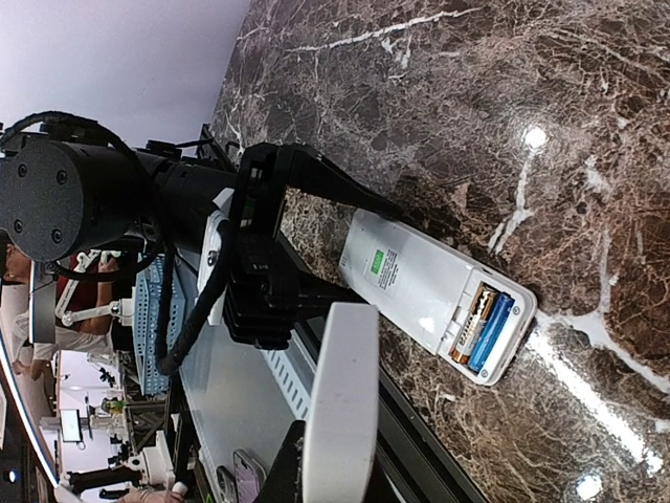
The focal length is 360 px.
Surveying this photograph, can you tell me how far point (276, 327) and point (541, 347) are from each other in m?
0.126

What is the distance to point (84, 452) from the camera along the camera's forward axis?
2.451 metres

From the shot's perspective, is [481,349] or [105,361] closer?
[481,349]

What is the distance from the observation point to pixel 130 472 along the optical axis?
0.747m

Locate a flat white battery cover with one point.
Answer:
[340,398]

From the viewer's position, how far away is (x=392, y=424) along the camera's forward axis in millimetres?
225

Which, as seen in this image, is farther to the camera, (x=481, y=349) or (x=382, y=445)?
(x=382, y=445)

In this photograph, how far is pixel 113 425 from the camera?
8.377 feet

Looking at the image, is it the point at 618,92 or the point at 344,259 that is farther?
the point at 344,259

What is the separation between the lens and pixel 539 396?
145 mm

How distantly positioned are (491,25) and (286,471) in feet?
0.782

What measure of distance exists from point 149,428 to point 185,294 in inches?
117.04

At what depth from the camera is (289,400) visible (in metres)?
0.331

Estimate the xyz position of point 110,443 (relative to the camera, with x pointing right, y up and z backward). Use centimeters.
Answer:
(-200.1, -178.1, -260.5)

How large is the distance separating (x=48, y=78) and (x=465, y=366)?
76.2cm

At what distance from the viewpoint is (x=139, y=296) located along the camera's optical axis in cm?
81.9

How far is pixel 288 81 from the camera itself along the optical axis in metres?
0.385

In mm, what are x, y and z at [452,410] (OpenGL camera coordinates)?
(75, -92, -187)
